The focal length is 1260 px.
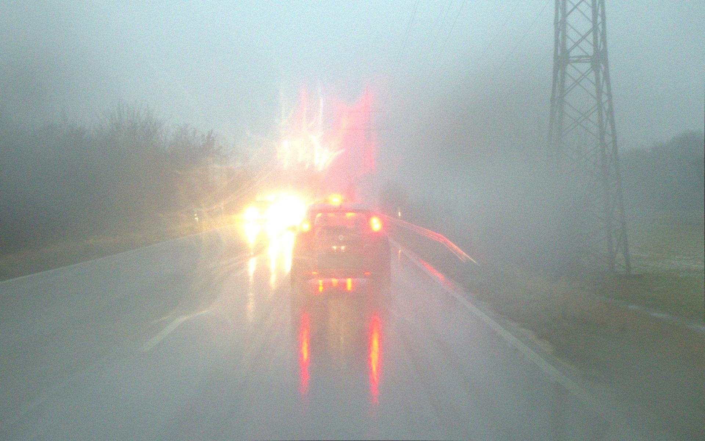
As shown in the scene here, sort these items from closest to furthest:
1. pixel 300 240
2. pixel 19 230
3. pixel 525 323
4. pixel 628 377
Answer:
pixel 628 377 < pixel 525 323 < pixel 300 240 < pixel 19 230

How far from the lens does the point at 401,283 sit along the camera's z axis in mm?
19700

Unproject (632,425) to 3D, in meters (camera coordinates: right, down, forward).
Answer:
(1.96, 1.45, 8.73)

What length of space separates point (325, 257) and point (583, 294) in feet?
13.3

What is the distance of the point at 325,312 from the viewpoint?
64.4ft

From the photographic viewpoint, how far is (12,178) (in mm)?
37832

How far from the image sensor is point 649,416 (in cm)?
909

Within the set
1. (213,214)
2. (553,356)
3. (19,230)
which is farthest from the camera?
(213,214)

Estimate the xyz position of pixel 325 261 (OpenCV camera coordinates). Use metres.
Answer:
(-0.38, 0.71, 19.68)

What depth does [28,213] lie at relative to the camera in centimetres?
3846

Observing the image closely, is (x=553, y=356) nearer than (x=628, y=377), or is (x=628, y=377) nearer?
(x=628, y=377)

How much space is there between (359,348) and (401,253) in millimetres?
1619

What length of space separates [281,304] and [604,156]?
464 inches

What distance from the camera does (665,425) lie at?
8681 mm

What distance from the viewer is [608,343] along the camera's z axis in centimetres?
1288

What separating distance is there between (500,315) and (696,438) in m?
8.28

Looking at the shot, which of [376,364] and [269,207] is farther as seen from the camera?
[269,207]

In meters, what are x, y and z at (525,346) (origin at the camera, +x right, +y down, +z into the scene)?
(1.85, 1.36, 13.31)

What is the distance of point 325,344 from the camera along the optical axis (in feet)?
64.1

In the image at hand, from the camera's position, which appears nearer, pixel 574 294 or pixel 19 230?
pixel 574 294

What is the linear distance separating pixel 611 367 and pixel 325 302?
8641mm

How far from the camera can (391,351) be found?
19354mm

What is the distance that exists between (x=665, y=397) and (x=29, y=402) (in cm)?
476
